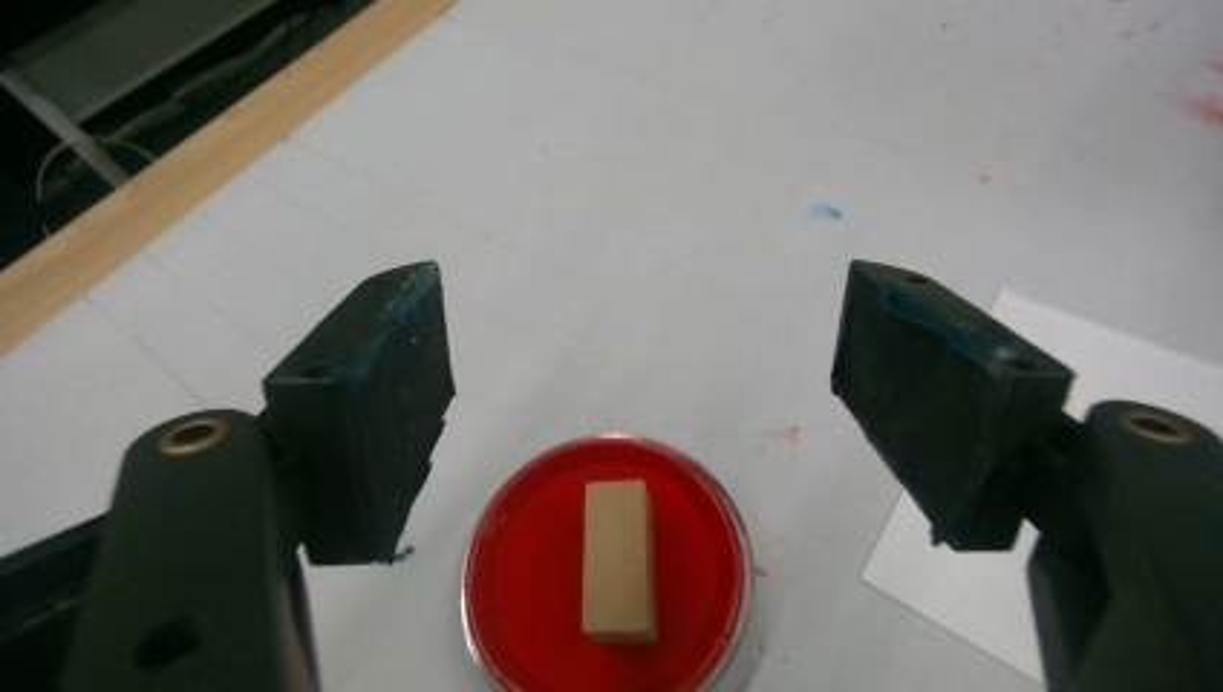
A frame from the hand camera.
1. what is distance of the wooden stamp block at (618, 560) to the camera
Give it in millimetres.
The depth is 145 millimetres.
2. What is the longest dimension of the wooden stamp block at (618, 560), in millimetres?
around 36 millimetres
3. I'm curious how wide the wooden stamp block at (618, 560) is. Give it in millimetres.
I'd say 16 millimetres.
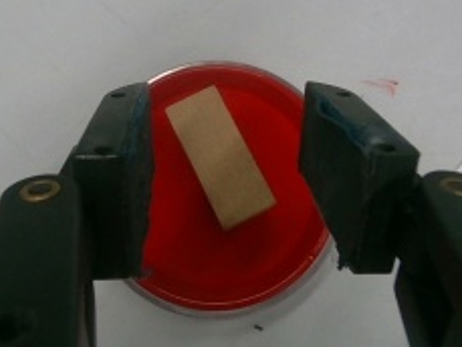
4. what is distance of the round red dish at (231, 255) to the camera
Give it in millimetres.
The depth is 130 millimetres.
5. What is the longest dimension of the tan rectangular block at (220, 156), in millimetres?
around 35 millimetres
6. I'm curious how wide the tan rectangular block at (220, 156) is. Give it in millimetres.
I'd say 15 millimetres.
